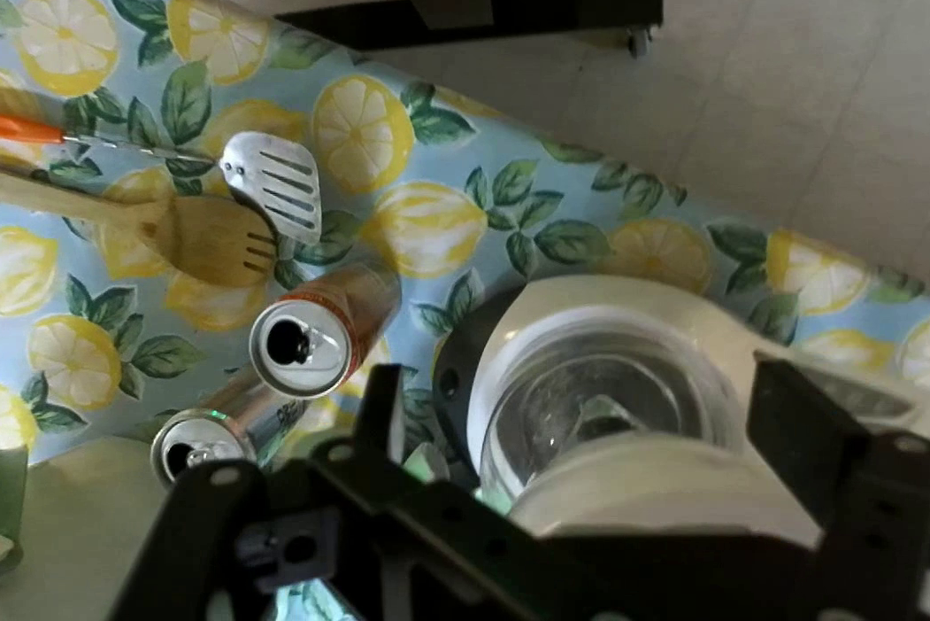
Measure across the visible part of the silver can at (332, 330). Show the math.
Physical size ≈ 5.3 cm
Edge pixels: (292, 289), (363, 361)
Apparent size = sqrt((363 - 292)^2 + (361 - 289)^2) = 101 px
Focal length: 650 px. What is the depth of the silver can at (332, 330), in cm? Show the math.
Depth = focal length * physical size / apparent size = 650 * 5.3 / 101 = 34.1 cm
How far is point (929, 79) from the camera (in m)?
1.089
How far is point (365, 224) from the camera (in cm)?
47.4
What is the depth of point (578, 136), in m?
1.161
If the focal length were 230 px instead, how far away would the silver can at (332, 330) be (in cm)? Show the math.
Depth = focal length * physical size / apparent size = 230 * 5.3 / 101 = 12.1 cm
